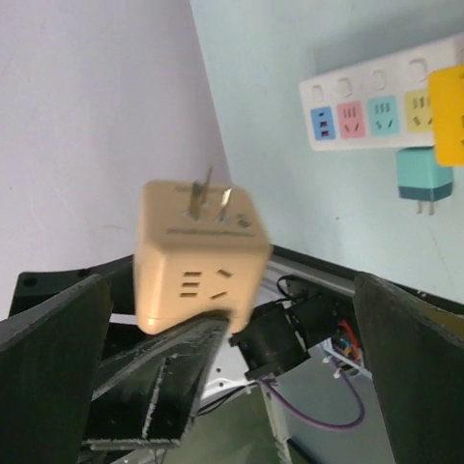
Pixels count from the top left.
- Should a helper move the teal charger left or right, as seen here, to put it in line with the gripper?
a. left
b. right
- a
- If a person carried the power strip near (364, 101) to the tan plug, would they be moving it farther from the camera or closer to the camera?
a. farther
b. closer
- b
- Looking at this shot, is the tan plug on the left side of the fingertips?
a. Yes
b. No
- a
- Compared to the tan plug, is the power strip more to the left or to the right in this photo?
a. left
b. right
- b
